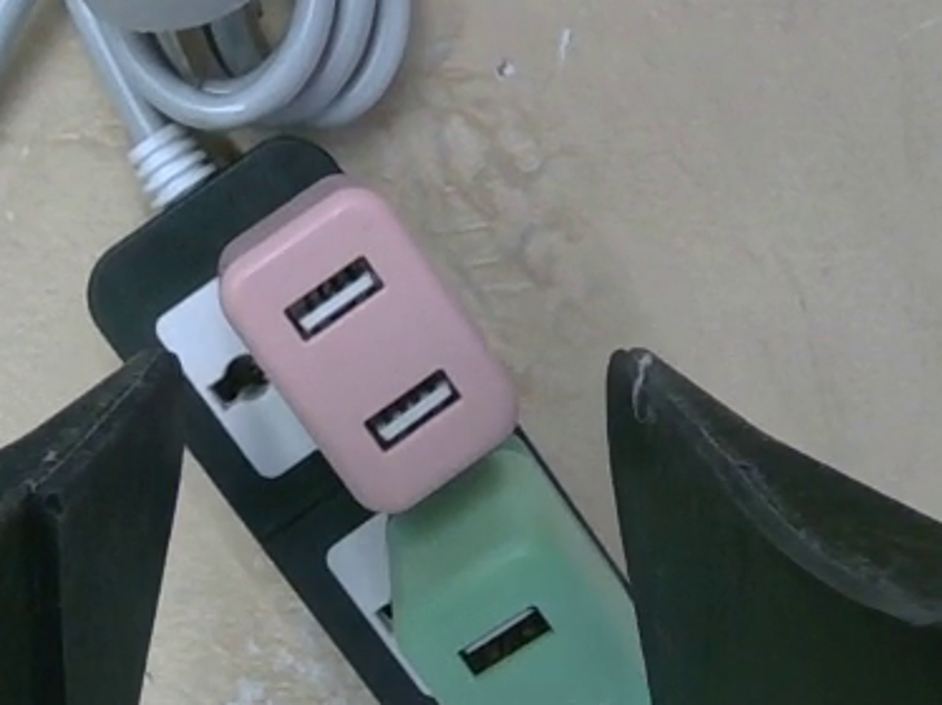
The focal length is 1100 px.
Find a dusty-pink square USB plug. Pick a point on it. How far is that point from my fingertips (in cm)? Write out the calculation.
Where the fingertips would meet: pixel (393, 369), depth: about 15.0 cm
Dusty-pink square USB plug: pixel (358, 333), depth: about 14.1 cm
Forward = object depth - fingertip depth = 14.1 - 15.0 = -0.9 cm
Right of the fingertips: about -0.4 cm
Down from the fingertips: about -0.5 cm
Straight-line distance = sqrt(forward^2 + right^2 + down^2) = sqrt((-0.9)^2 + (-0.4)^2 + (-0.5)^2) = 1.1 cm
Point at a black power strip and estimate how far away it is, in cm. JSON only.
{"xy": [300, 509], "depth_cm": 18.8}
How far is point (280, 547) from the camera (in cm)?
18.9
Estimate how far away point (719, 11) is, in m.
0.223
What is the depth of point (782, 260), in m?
0.229
